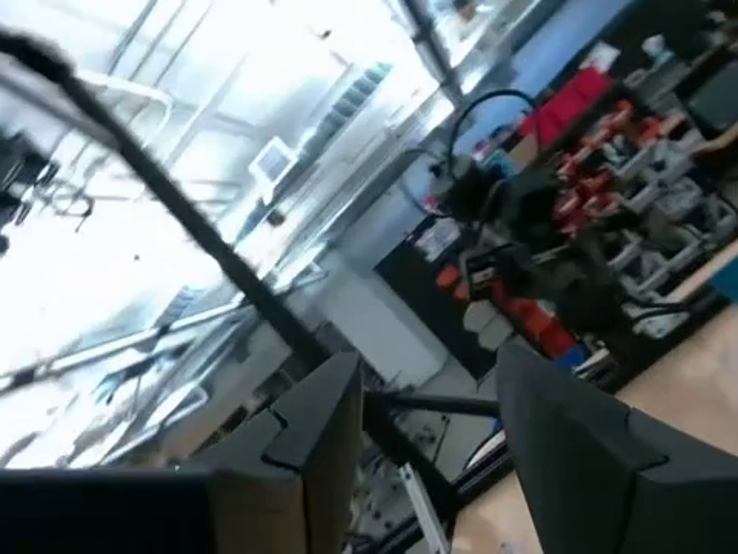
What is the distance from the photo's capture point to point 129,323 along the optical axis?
4767 mm

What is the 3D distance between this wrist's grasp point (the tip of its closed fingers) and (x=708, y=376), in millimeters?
561

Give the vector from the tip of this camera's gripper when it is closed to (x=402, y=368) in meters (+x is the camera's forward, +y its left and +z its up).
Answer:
(4.992, -0.329, -0.924)

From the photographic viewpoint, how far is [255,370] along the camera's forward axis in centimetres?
517.0

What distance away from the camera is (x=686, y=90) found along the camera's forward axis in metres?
1.927

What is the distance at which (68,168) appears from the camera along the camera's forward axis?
3.141m

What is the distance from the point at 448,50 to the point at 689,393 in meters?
4.405

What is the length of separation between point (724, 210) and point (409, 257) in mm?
2819

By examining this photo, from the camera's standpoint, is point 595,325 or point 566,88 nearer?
point 595,325

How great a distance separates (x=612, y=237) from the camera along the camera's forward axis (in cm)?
216.4

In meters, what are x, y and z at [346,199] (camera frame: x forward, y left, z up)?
(5.146, 0.228, 0.801)

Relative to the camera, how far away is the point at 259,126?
13.190 feet

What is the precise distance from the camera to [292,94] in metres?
3.990

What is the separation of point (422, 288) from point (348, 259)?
1050mm

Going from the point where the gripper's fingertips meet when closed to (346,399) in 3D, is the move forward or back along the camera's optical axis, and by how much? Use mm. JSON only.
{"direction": "back", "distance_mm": 29}

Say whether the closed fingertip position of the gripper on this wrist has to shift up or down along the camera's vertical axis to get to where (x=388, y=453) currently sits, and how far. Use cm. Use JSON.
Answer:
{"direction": "down", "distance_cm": 25.7}

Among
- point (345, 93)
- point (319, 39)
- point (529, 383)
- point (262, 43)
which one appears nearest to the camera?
point (529, 383)

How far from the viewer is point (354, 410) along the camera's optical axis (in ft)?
0.288

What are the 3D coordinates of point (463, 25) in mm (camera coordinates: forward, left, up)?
(4324, -831, 2206)

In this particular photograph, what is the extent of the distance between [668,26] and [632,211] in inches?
122.43

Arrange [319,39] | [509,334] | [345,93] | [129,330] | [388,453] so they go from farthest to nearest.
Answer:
[129,330]
[345,93]
[319,39]
[509,334]
[388,453]

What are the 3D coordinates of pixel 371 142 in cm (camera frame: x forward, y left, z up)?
(490.0, -2.5, 132.5)

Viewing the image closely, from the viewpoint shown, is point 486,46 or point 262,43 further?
point 486,46

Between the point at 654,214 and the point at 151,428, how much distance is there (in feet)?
16.278

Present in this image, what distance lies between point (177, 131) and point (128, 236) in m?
1.010

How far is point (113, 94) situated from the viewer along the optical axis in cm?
286.8

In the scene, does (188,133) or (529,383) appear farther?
(188,133)
